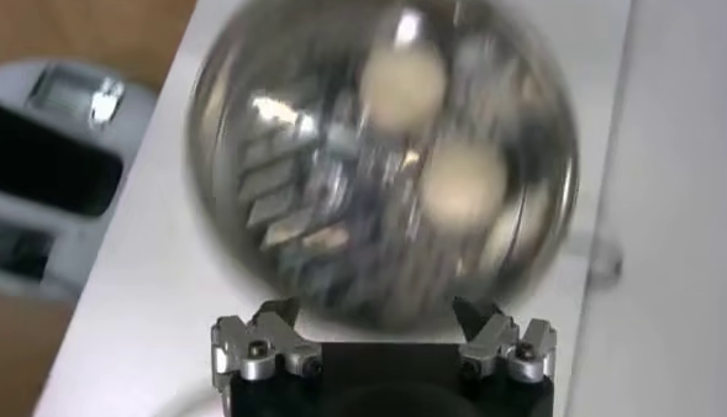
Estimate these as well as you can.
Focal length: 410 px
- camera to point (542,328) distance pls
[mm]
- 167 millimetres.
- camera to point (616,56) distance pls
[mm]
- 604 millimetres.
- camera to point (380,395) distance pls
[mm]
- 132 millimetres.
